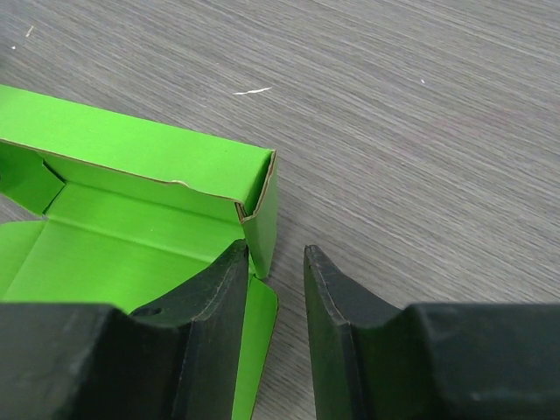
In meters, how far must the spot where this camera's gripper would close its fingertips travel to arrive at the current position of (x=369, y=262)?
0.065

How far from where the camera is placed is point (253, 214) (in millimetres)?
117

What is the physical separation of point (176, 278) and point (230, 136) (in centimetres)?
9.6

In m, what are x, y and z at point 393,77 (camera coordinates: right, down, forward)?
(0.074, -0.088, 0.227)

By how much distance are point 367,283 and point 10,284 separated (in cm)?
18.2

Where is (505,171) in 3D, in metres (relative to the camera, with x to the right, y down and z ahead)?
(0.132, -0.022, 0.200)

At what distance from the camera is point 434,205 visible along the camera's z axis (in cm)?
19.6

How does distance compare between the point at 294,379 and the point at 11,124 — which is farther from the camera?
the point at 294,379

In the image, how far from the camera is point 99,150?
0.385 ft

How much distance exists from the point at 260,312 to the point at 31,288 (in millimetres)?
115

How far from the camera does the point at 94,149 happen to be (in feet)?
0.386

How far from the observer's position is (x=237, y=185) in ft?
0.367

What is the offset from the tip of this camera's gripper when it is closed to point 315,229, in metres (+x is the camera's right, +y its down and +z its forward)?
(0.022, -0.007, 0.047)

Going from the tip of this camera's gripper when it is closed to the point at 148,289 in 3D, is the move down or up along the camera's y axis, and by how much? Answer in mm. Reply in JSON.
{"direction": "down", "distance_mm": 22}

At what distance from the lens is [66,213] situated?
7.21 inches

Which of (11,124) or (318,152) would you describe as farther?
(318,152)

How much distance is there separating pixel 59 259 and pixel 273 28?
0.669 feet

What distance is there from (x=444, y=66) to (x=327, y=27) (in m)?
0.085

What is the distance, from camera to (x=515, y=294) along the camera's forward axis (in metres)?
0.178

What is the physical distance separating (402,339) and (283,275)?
15.1 cm

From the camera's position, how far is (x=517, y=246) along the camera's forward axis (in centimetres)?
18.6

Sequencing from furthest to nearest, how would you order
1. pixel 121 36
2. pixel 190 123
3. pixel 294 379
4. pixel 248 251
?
pixel 121 36
pixel 190 123
pixel 294 379
pixel 248 251

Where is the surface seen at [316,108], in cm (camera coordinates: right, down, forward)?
(2.3, -6.5, 22.2)

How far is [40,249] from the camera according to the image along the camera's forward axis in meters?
0.176

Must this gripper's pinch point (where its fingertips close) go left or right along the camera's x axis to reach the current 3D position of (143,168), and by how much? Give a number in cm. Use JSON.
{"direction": "left", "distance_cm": 4.3}

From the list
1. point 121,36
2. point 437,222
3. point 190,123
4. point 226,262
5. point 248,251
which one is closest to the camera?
point 226,262

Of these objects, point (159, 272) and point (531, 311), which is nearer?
point (531, 311)
